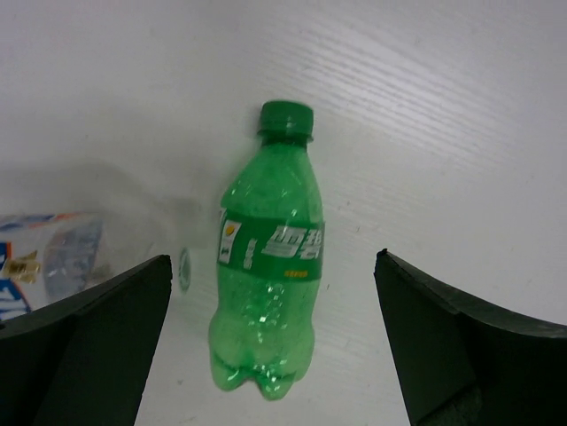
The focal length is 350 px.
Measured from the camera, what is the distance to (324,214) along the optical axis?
8.86 inches

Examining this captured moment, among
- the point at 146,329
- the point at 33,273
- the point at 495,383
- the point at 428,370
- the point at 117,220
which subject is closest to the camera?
the point at 495,383

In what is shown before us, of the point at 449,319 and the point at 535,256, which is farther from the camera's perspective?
the point at 535,256

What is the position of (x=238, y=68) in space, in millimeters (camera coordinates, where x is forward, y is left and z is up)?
(203, 27, 85)

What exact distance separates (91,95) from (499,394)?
23.2 centimetres

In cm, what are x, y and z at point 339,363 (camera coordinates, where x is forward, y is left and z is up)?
(25.3, -4.0, -10.7)

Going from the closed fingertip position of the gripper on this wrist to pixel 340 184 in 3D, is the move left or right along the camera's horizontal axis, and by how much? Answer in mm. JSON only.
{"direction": "right", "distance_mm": 40}

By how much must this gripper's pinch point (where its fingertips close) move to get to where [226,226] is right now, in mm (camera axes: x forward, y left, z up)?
(33, 25, 13)

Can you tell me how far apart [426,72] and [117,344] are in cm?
20.9

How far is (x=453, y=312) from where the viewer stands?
0.271 ft

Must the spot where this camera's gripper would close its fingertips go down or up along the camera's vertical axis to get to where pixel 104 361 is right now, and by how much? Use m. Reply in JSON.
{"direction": "down", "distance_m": 0.020}

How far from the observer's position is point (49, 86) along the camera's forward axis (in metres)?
0.203

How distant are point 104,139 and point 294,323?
0.156m

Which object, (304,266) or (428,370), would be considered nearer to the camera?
(428,370)

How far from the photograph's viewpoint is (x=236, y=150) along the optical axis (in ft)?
0.702

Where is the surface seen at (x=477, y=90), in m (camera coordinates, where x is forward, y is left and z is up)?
(0.209, -0.116, 0.076)

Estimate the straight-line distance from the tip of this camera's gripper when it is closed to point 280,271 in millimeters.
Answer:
22

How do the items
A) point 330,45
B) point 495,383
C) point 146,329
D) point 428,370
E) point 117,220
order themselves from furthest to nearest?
point 117,220 > point 330,45 > point 146,329 > point 428,370 > point 495,383

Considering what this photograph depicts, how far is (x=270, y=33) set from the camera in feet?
0.653

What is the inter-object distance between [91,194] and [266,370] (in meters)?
0.150

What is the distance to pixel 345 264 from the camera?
9.22 inches

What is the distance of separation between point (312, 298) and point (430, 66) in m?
0.152

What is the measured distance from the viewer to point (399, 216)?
227 millimetres

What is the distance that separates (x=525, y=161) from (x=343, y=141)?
0.118 meters

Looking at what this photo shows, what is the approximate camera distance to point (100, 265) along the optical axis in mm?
230

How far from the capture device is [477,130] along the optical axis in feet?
0.705

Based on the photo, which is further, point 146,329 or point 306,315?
point 306,315
